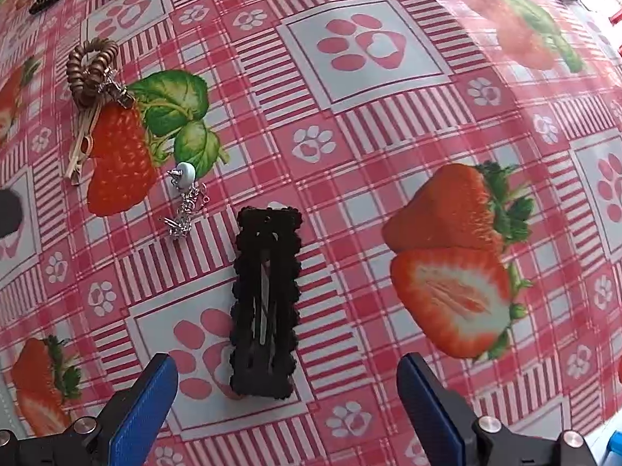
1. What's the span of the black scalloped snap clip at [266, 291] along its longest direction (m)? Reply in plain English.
Measured along its longest side, the black scalloped snap clip at [266, 291] is about 0.078 metres.
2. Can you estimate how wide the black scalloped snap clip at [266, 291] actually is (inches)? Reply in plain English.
The black scalloped snap clip at [266, 291] measures 1.0 inches across.
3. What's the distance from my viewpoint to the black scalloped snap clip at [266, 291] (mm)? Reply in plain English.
The range from the camera to the black scalloped snap clip at [266, 291] is 135 millimetres.
